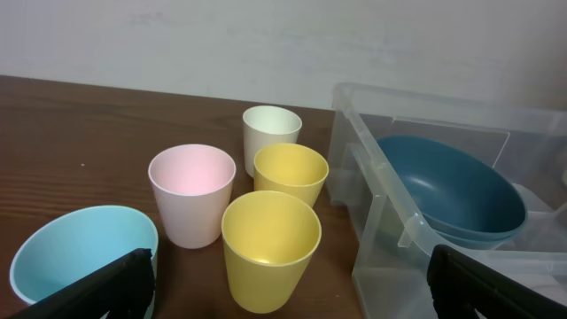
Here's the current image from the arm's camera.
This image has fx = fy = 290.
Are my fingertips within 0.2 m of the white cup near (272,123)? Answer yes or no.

No

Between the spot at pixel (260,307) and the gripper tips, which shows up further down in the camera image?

The spot at pixel (260,307)

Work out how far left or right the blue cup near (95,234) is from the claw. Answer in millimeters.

139 mm to the left

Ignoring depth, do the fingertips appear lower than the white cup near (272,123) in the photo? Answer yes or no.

Yes

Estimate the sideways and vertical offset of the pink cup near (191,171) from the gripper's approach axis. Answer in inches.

3.8 in to the left / 2.7 in down

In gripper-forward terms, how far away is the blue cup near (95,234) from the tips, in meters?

Approximately 0.092 m

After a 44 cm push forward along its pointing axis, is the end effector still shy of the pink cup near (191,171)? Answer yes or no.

No

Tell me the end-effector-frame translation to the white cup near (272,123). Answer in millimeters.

18 mm to the left / 55 mm down / 301 mm forward

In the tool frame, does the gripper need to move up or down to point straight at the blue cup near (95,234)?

Down

